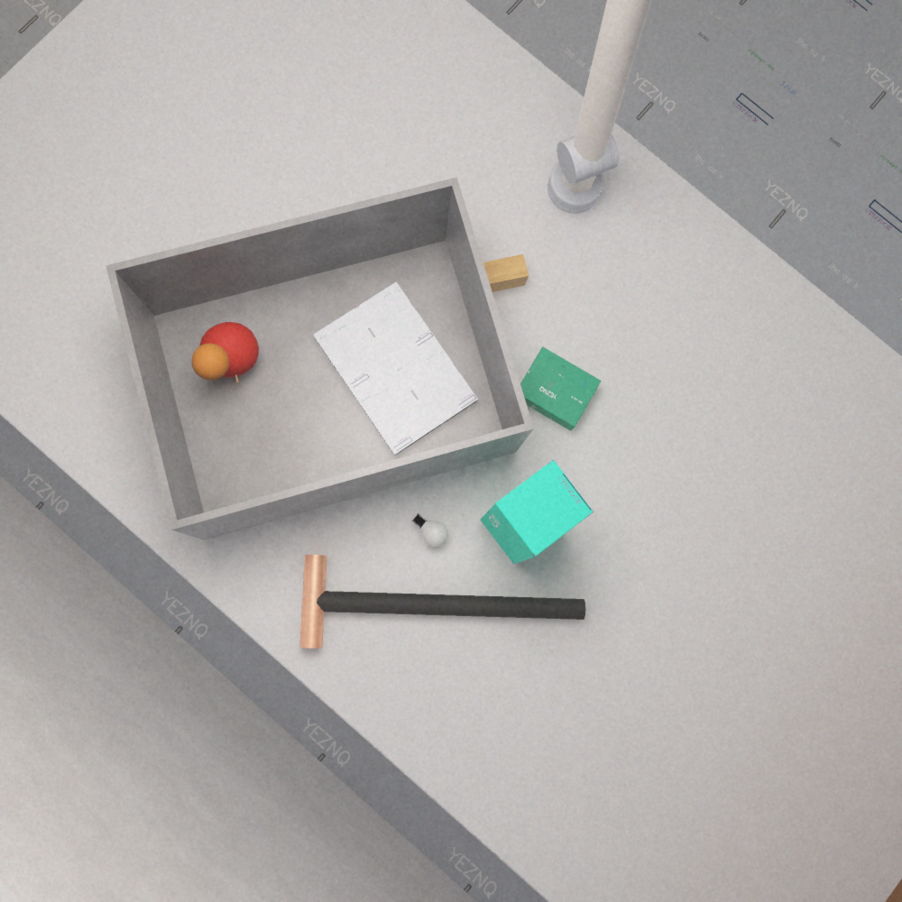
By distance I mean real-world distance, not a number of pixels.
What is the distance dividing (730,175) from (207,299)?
1448 mm

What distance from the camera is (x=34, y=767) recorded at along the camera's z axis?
93.1cm

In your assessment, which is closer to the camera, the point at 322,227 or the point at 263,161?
the point at 322,227

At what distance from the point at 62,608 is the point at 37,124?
2.359 feet

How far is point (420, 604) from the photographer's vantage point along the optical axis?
1.147 meters

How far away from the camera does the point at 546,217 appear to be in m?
1.259

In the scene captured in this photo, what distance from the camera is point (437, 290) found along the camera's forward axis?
1.233 metres

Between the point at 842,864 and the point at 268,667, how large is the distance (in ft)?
3.902

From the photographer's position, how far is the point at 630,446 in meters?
1.217

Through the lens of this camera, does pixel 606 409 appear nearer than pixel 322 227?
No

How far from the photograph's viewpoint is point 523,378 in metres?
1.195

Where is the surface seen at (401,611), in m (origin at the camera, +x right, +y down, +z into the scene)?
(-0.059, 0.192, 1.149)

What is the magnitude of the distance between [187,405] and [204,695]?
712 millimetres

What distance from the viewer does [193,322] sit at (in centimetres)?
121.0

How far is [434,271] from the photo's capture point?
4.058 feet

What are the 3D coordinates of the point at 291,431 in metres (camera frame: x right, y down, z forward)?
(-0.199, -0.024, 1.195)

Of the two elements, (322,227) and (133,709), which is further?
(133,709)
